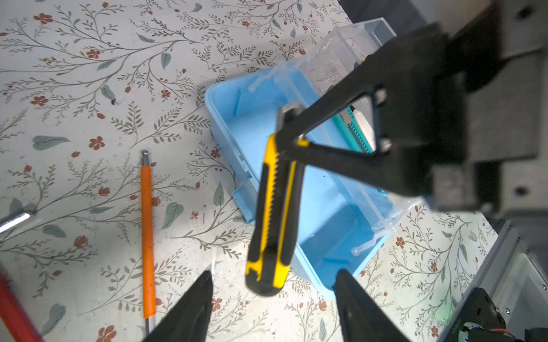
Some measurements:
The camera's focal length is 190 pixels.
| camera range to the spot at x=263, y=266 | 6.3 in |
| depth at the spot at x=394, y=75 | 3.2 in |
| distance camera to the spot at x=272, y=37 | 15.8 in |
